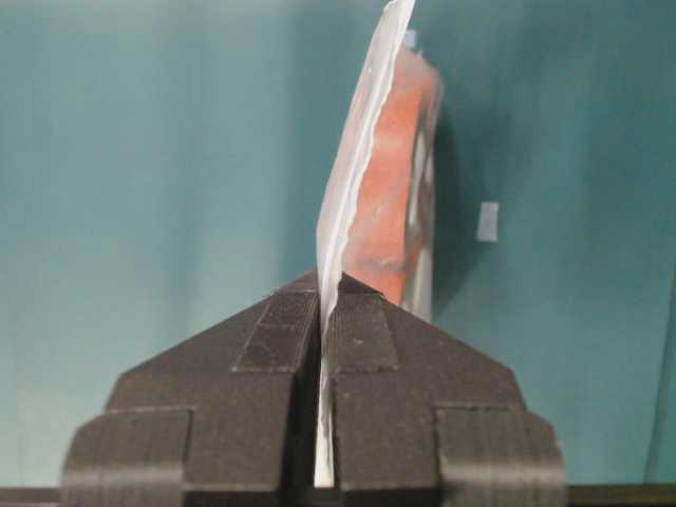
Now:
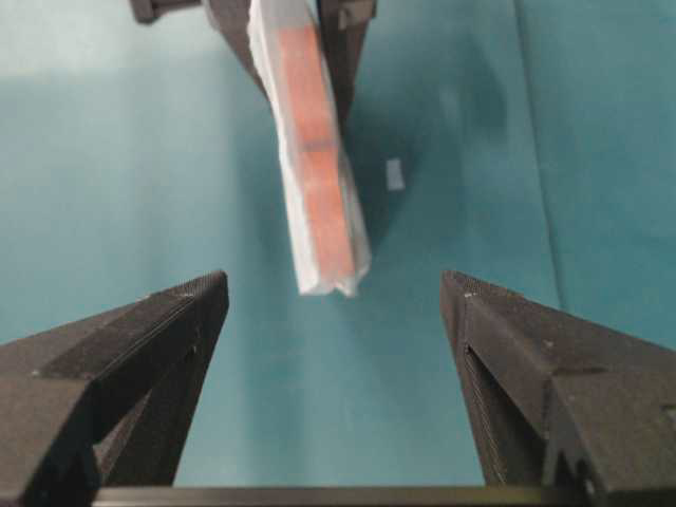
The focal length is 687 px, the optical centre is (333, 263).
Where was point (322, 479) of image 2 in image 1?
out of view
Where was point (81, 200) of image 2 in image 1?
[104, 180]
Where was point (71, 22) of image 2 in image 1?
out of view
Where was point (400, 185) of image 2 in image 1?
[492, 237]
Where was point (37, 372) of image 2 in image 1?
on the gripper
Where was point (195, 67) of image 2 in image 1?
[257, 28]
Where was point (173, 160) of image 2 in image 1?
[216, 150]
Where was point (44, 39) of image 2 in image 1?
out of view
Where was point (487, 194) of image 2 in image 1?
[602, 271]
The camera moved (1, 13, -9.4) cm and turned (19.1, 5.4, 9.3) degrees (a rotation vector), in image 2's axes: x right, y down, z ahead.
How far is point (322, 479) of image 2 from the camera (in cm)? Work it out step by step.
Match in image 1: out of view, so can't triangulate
Depth by eye: about 38.8 cm
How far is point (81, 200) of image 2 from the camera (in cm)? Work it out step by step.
Match in image 1: (104, 180)
Lens distortion: small
Corrected for the turn = (104, 180) rotated by (-19.1, -5.4, -9.3) degrees = (30, 459)
Shift in y = 459 - 200 = 259 px
Pixels from centre = 459 - 263 = 196 px
Depth = (focal length * move down - pixels from centre * move ahead) / shift = (687 * 13 - 196 * (-9.4)) / 259 = (8931 - (-1842.4)) / 259 = 10773.4 / 259 = 41.6 cm
